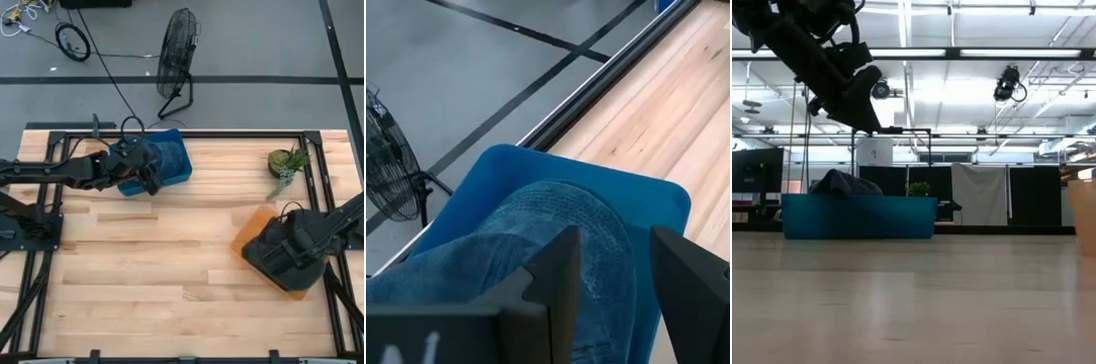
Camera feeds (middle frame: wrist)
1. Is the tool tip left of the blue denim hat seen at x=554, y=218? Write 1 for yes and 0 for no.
0
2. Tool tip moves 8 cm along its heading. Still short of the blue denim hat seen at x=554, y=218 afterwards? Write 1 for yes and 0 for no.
1
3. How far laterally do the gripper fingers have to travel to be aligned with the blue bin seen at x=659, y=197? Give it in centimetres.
Right 4.7 cm
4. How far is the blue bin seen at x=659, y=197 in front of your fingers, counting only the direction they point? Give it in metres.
About 0.145 m
